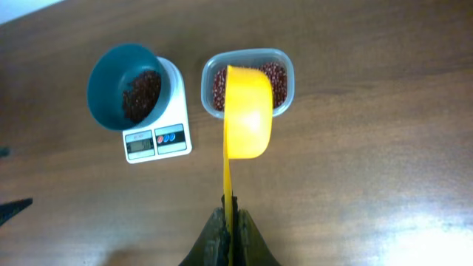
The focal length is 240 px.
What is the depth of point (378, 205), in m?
0.399
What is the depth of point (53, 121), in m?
0.614
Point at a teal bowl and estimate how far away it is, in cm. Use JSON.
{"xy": [128, 59], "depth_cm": 48.7}
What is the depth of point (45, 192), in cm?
59.1
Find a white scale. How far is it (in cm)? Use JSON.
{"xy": [157, 141], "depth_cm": 50.4}
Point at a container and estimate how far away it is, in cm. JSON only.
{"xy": [252, 58], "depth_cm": 42.7}
